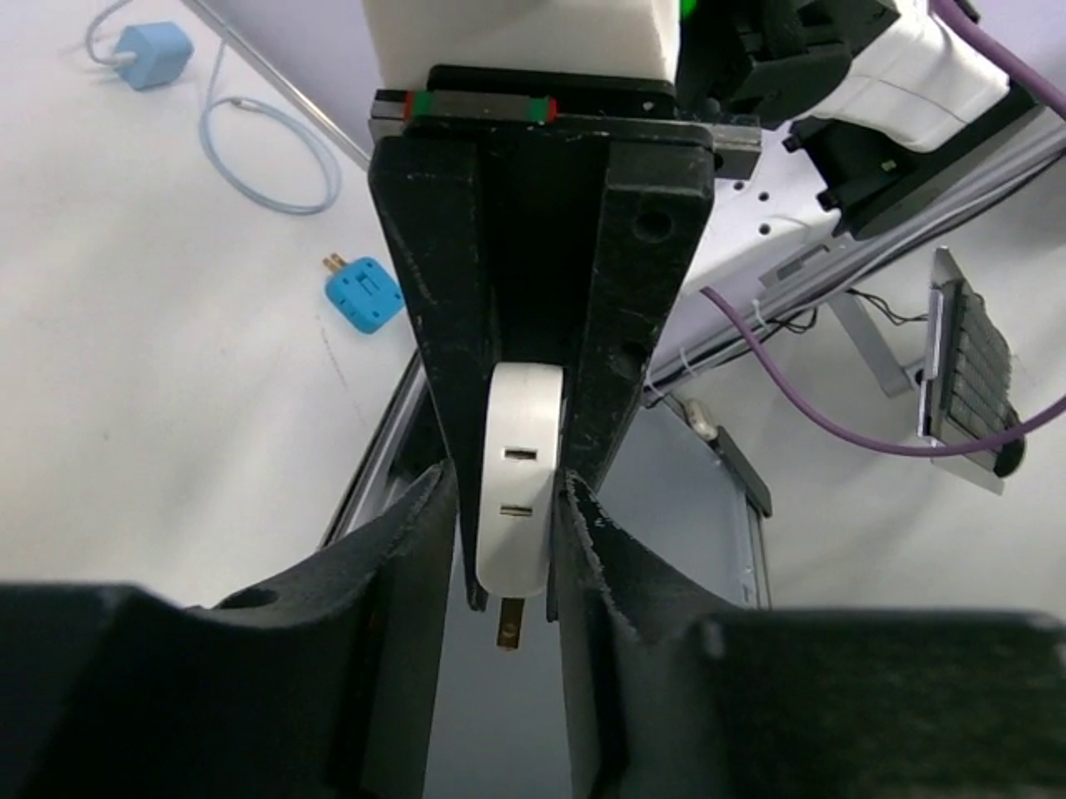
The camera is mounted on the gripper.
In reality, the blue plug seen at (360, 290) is 76 millimeters wide.
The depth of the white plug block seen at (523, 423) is 148 millimeters.
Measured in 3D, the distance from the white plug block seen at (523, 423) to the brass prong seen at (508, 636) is 60 millimeters.
